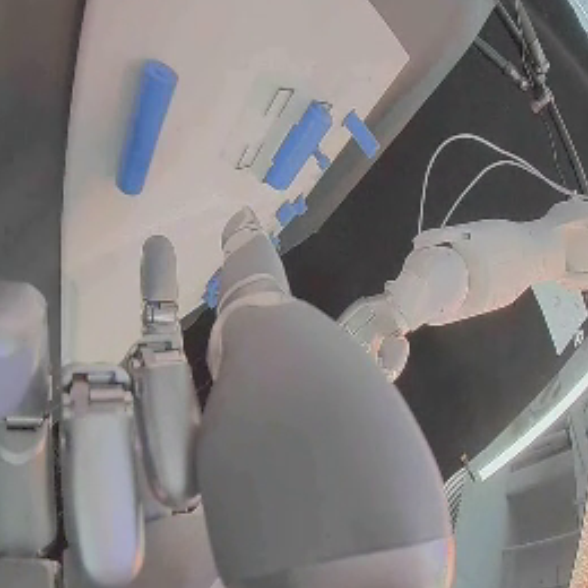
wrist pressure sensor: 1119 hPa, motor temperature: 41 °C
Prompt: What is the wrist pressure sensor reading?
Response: The wrist pressure sensor reads 1119 hPa.

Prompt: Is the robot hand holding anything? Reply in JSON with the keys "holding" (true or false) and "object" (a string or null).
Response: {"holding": false, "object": null}

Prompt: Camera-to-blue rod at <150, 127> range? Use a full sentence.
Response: The photo places the blue rod at <150, 127> at a depth of 10.4 cm.

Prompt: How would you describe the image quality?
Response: Slightly blurry, with washed-out colours

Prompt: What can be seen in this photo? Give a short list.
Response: Robot fingers, blue pieces, pale tabletop, another robot arm, cables

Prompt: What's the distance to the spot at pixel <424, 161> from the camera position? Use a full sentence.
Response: The spot at pixel <424, 161> appears at a camera distance of 77.1 cm.

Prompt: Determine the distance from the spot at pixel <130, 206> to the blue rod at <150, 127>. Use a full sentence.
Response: The blue rod at <150, 127> lies at a distance from the spot at pixel <130, 206> of about 6.2 cm.

